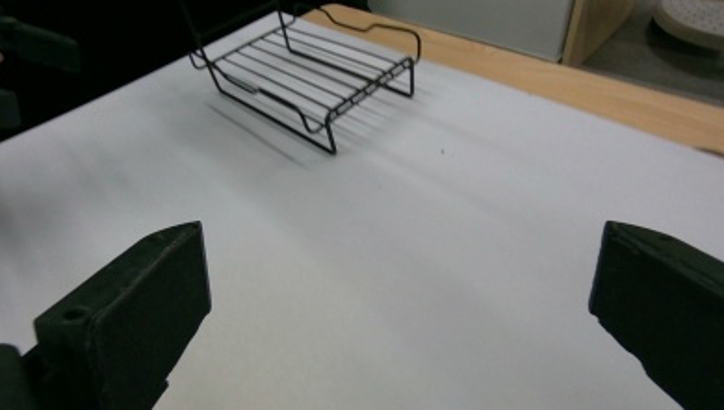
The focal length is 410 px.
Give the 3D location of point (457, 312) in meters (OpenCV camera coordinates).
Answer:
(0.056, 0.064, 0.238)

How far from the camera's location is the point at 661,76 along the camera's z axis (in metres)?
1.364

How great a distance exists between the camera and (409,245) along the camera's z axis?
0.275m

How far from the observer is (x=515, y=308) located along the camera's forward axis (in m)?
0.234

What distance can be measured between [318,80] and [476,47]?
196 mm

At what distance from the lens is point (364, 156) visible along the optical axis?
0.345 meters

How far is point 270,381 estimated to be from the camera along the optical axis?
0.224 metres

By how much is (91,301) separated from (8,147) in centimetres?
51.2

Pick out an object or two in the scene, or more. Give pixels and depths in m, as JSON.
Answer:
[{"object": "rack", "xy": [322, 73], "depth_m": 0.455}]

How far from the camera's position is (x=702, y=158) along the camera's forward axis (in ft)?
0.963

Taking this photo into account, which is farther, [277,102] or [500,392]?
[277,102]

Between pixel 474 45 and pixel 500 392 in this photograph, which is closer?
pixel 500 392

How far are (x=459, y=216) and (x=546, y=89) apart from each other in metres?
0.207

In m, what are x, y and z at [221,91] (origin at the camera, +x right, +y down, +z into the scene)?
(-0.157, -0.127, 0.453)

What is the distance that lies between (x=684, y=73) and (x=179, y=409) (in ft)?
5.718

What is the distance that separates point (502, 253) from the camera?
261 millimetres

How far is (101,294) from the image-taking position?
0.064 meters

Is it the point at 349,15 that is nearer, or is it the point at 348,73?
the point at 348,73
